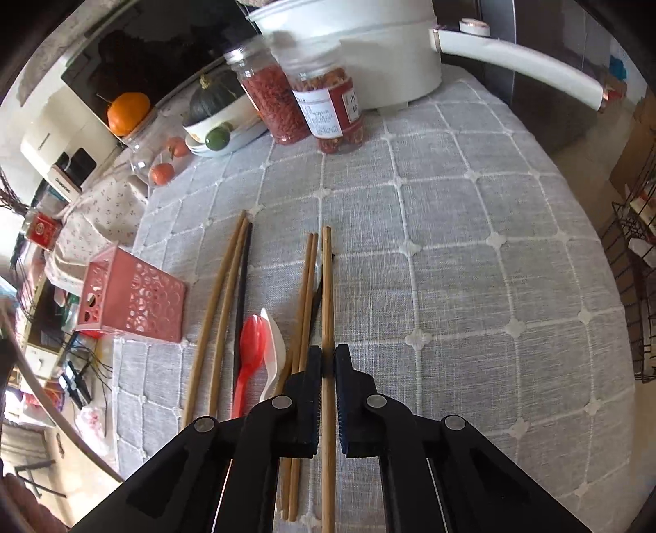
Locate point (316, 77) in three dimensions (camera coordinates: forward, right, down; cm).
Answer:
(16.0, -1.1, -18.1)

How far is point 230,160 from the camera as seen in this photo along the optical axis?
30.4 cm

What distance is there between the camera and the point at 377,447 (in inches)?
2.49

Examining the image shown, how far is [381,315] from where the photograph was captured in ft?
0.57

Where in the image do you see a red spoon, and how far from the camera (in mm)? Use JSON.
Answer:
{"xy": [250, 349], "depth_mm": 188}

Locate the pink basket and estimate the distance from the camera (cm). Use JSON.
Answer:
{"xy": [131, 299], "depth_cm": 16.8}

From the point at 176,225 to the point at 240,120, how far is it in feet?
0.53

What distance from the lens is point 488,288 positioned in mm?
154

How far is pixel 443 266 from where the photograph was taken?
0.17 metres

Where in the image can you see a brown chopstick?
(327, 287)

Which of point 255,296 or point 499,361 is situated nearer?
point 499,361

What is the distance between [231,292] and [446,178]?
0.22 m

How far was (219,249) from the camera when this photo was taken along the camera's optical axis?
24.3 cm

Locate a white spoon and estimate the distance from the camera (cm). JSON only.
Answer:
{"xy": [276, 349], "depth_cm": 17.1}

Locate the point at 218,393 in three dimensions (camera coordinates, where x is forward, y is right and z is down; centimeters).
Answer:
(18.7, -9.5, 8.9)

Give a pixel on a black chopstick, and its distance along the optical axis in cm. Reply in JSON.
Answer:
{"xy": [242, 299], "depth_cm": 21.0}

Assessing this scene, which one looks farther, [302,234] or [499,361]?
[302,234]

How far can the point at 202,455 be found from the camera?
1.95 inches

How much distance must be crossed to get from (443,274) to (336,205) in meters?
0.11

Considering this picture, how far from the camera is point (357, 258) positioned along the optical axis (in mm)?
195

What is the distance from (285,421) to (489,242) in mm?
182

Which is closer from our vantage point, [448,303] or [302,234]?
[448,303]
